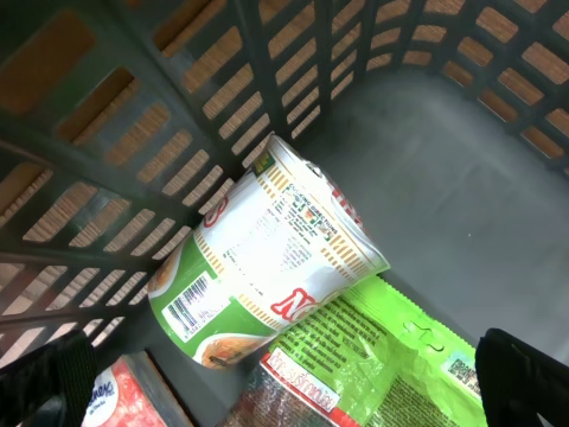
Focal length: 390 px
How far is it from the noodle cup at (262,256) over to the green packet at (375,344)?
A. 20 cm B. 5 cm C. 10 cm D. 3 cm
C.
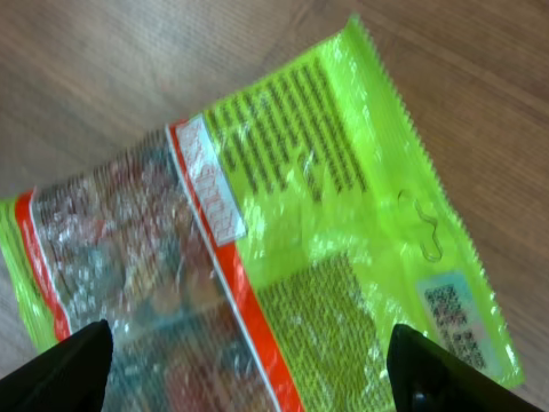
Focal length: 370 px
How far is it from the small code label at (454,309) over to the bag at (264,218)?
A. 8 cm B. 4 cm C. 2 cm D. 16 cm
A.
